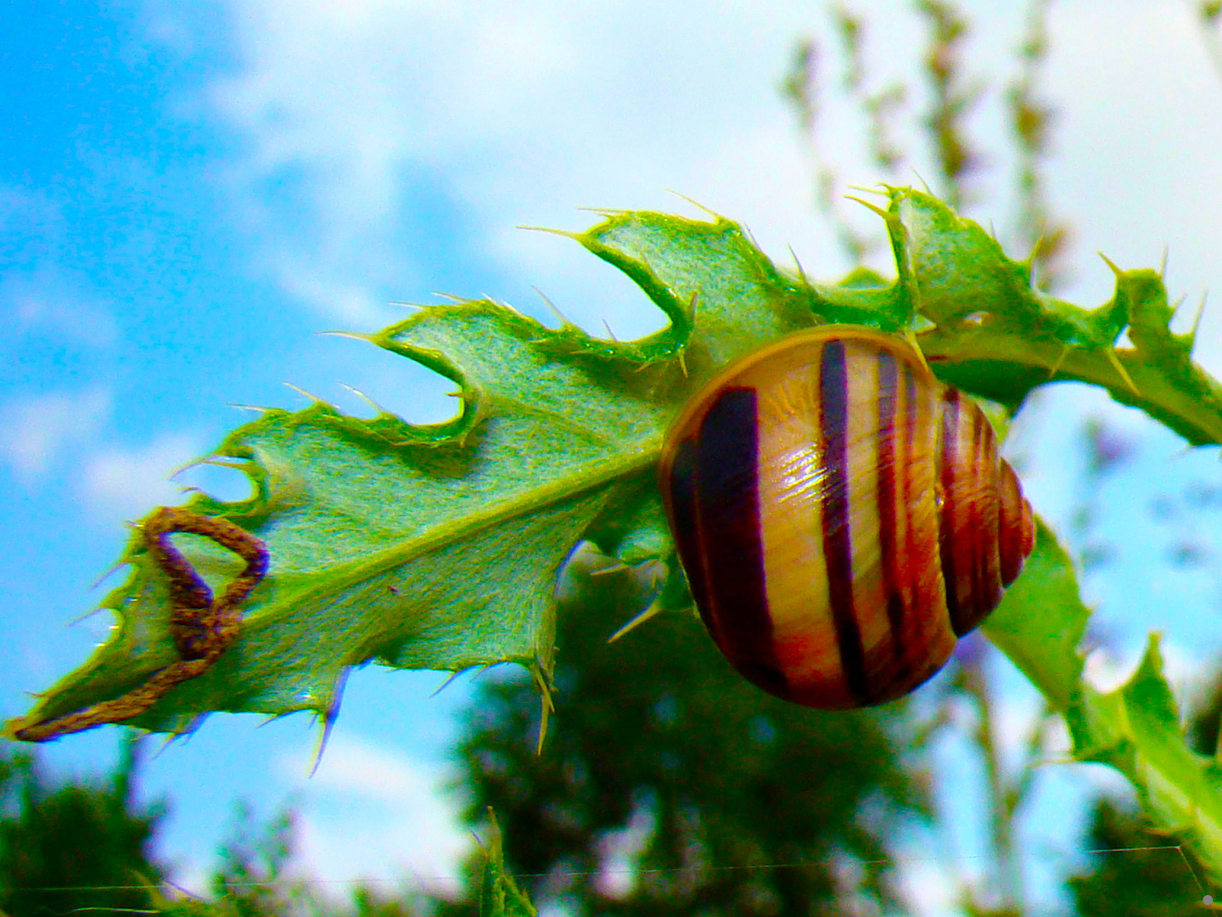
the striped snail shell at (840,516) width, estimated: 0.021 m.
